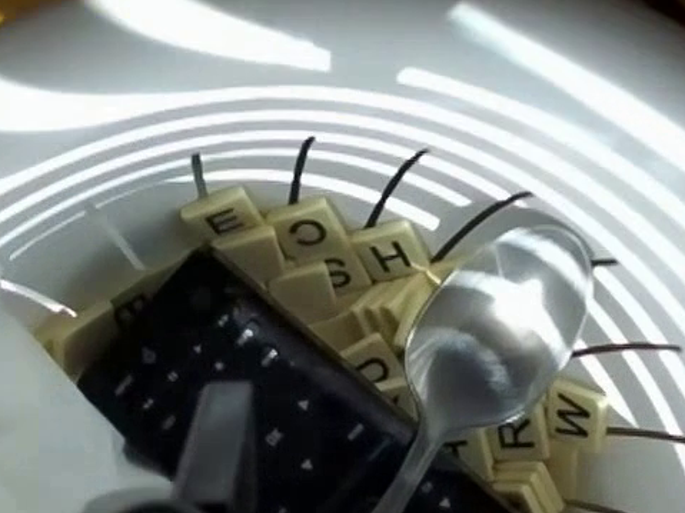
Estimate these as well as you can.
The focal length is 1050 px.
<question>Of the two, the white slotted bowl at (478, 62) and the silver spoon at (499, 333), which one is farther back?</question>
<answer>The silver spoon</answer>
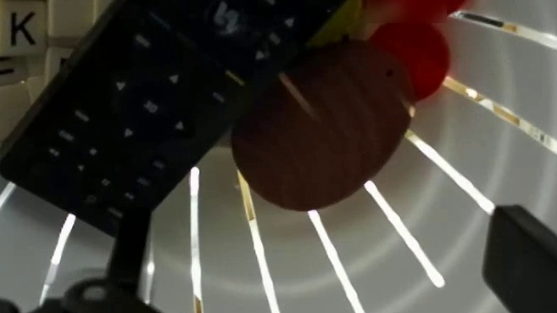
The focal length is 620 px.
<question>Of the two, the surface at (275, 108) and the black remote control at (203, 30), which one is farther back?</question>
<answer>The surface at (275, 108)</answer>
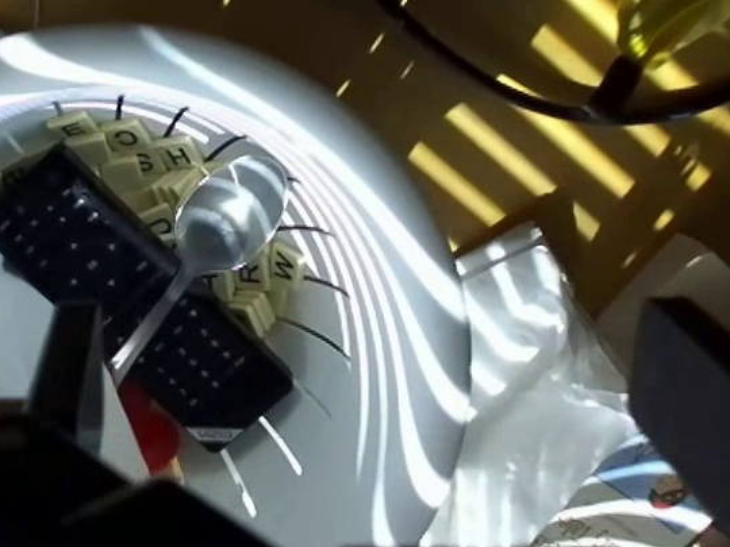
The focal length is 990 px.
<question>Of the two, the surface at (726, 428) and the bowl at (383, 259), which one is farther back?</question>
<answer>The bowl at (383, 259)</answer>
